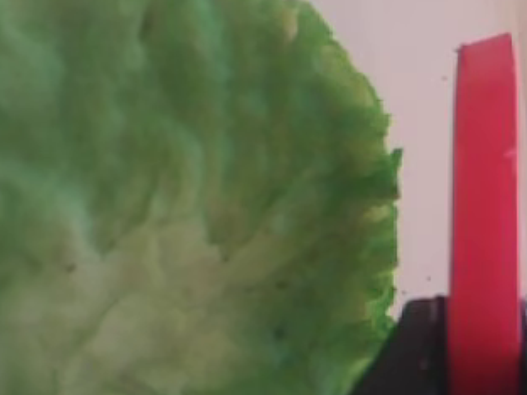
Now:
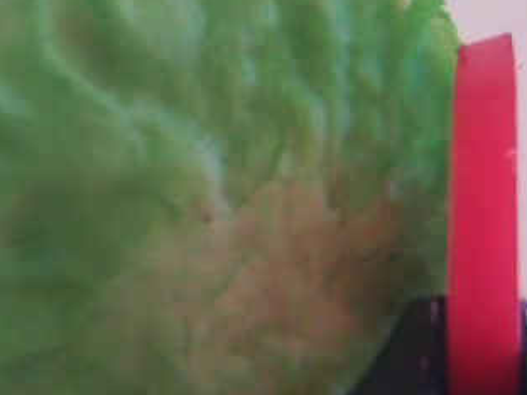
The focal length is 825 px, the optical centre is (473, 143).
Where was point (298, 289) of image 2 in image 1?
[176, 325]
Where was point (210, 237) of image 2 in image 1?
[76, 284]
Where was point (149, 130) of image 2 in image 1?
[4, 187]
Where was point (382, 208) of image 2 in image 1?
[269, 239]
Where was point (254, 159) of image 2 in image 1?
[123, 204]
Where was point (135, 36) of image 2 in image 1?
out of view
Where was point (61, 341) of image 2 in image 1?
out of view
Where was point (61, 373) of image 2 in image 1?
out of view
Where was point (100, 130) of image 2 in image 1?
out of view
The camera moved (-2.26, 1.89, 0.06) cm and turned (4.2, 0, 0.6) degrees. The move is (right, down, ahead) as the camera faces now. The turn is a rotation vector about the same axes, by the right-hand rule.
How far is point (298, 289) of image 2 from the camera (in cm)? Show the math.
In image 1: (176, 325)
Lens distortion: small
With the camera's turn undone = (176, 325) rotated by (-4.2, 0, -0.6) degrees = (173, 393)
Disparity in x = 173 - 298 = -125 px
Pixels from centre = 173 - 473 = -300 px
Depth = (focal length × move right - pixels from centre × move ahead) / disparity = (825 × (-2.26) - (-300) × 0.06) / (-125) = (-1864.5 - (-18)) / (-125) = -1846.5 / (-125) = 14.8 cm
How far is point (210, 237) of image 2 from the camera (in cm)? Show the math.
In image 1: (76, 284)
Lens distortion: small
With the camera's turn undone = (76, 284) rotated by (-4.2, 0, -0.6) degrees = (72, 351)
Disparity in x = 72 - 210 = -138 px
Pixels from centre = 72 - 473 = -401 px
Depth = (focal length × move right - pixels from centre × move ahead) / disparity = (825 × (-2.26) - (-401) × 0.06) / (-138) = (-1864.5 - (-24.06)) / (-138) = -1840.44 / (-138) = 13.3 cm
